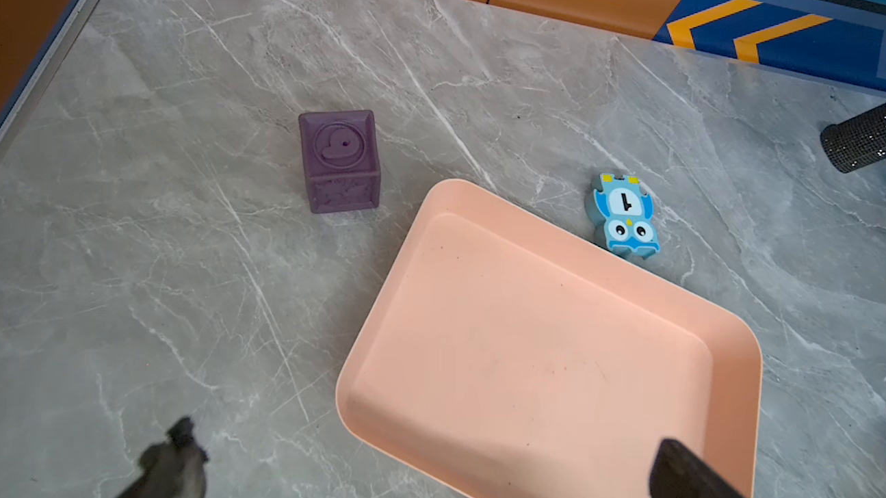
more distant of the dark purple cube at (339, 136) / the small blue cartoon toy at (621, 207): small blue cartoon toy
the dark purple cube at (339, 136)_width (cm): 5
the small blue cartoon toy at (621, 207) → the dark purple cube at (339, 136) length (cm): 24
